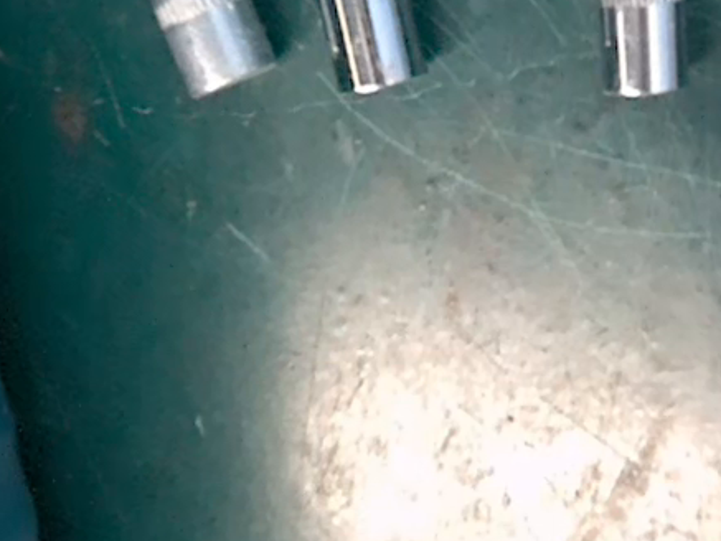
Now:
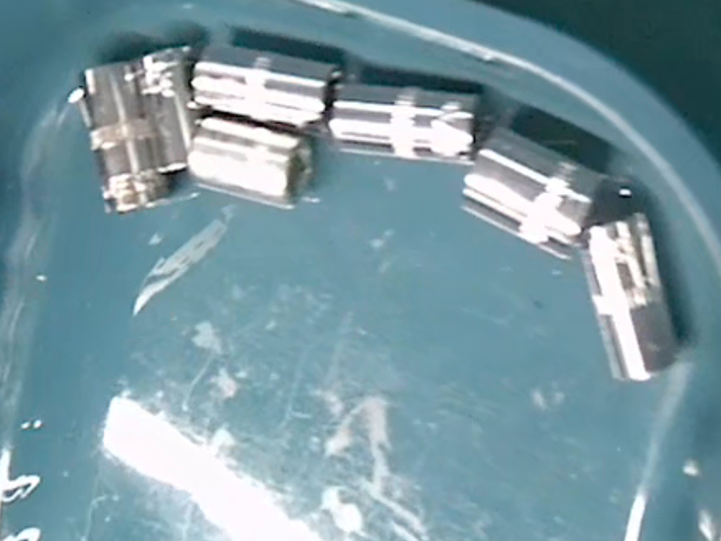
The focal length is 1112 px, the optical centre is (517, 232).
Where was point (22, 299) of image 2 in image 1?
out of view
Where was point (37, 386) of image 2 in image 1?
out of view
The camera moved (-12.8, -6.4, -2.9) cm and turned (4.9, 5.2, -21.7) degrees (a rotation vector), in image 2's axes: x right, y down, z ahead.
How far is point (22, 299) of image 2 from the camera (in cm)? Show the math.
Same point in image 1: out of view, so can't triangulate
Depth by eye ≈ 22.1 cm
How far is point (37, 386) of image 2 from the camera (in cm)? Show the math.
Same point in image 1: out of view, so can't triangulate
Depth by eye ≈ 22.4 cm
